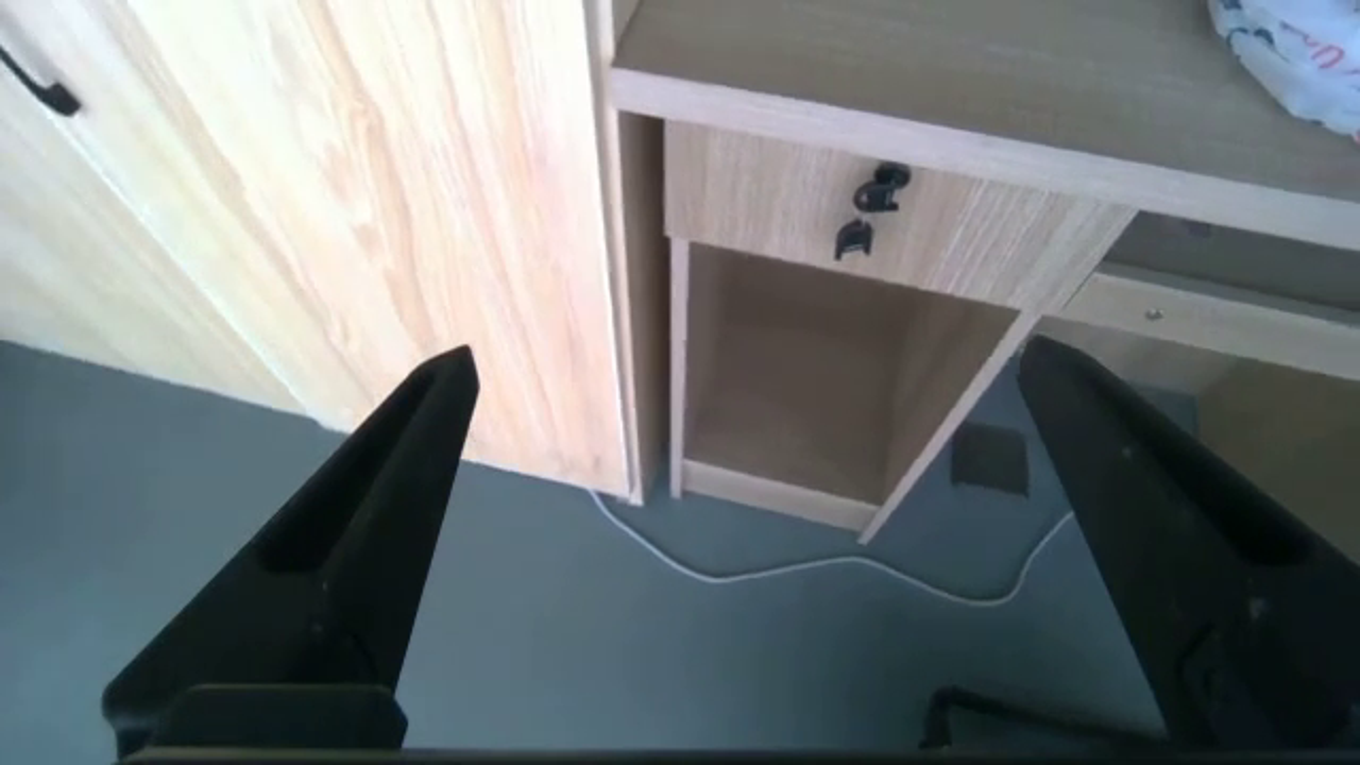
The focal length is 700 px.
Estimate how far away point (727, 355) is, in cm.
95.8
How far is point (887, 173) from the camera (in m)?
0.42
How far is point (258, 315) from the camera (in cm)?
73.0
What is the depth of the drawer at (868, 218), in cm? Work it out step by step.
True size ≈ 28.8 cm
Edge pixels: (666, 180), (1096, 261)
Apparent size = √((1096 − 666)² + (261 − 180)²) = 438 px
Depth = focal length × true size ÷ apparent size = 700 × 28.8 ÷ 438 = 46.0 cm
